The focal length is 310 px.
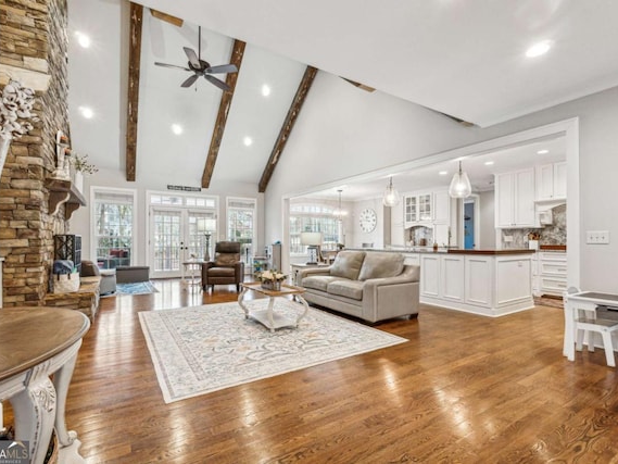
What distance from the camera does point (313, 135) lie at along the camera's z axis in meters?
7.40

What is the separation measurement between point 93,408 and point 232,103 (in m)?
6.59

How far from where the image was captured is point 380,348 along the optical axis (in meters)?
3.14

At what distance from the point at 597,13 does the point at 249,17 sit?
240cm

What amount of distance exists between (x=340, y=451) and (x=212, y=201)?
8.43m

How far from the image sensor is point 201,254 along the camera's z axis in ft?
29.6

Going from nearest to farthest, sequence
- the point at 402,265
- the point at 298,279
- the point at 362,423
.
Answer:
the point at 362,423
the point at 402,265
the point at 298,279

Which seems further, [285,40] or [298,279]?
[298,279]

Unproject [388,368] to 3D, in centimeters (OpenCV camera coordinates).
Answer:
(67, 116, 264)

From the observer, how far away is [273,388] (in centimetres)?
230

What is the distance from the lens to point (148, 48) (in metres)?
5.78

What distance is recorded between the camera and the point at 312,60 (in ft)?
9.18

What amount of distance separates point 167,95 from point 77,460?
22.3 ft

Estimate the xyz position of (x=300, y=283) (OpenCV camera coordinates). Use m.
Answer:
(-0.15, 0.88, 5.38)

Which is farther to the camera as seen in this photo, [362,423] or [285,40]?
[285,40]

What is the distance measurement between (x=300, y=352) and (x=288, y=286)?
48.3 inches

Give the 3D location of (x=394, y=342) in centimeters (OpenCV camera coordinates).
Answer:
(91, 117, 331)

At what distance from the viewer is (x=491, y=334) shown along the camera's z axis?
365 centimetres

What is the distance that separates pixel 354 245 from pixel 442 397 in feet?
29.8

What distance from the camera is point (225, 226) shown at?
30.6 ft

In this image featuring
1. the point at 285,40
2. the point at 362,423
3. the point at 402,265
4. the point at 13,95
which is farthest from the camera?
the point at 402,265

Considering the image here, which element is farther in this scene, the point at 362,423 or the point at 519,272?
the point at 519,272

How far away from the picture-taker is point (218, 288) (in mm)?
6789
